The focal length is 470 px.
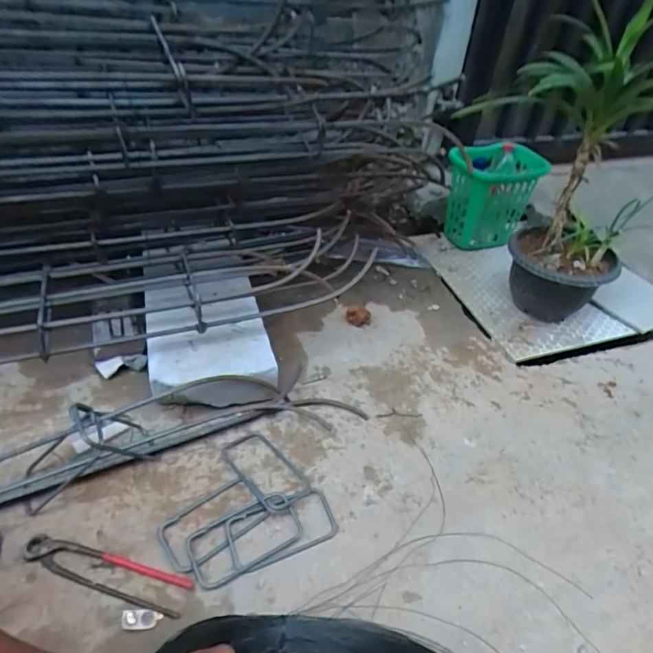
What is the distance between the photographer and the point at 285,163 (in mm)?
819

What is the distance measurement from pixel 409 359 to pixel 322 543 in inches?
15.65

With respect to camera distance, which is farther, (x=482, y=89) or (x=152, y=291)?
(x=482, y=89)

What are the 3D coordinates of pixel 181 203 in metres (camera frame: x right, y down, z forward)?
(-0.263, -0.222, 0.844)

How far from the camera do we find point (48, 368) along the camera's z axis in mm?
795

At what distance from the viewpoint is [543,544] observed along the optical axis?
0.651 meters

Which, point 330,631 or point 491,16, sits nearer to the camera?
point 330,631

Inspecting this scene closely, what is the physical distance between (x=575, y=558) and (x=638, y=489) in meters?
0.179

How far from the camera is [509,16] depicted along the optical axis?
1055mm

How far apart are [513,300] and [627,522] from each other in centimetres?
48.2

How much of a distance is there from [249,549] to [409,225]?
91.0 cm

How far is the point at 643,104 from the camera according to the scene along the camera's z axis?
80.9 centimetres

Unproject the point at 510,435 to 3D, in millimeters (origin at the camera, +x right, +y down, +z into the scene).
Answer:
(311, 184, 789)

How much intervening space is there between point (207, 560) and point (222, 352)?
307 mm

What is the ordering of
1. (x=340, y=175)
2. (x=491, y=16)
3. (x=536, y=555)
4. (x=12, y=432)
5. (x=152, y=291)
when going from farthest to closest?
(x=491, y=16) > (x=340, y=175) > (x=152, y=291) > (x=12, y=432) > (x=536, y=555)

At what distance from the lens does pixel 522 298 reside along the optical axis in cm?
98.7

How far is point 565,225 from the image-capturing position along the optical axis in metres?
0.948

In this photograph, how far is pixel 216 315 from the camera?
2.760 feet

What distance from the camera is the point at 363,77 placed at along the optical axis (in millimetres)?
928

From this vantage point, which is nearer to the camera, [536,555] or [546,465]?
[536,555]

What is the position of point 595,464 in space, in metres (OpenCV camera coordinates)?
(0.436, 0.223, 0.757)

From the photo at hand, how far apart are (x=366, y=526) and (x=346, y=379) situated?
27.5 cm

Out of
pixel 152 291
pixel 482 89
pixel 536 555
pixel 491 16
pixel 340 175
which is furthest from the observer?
pixel 482 89
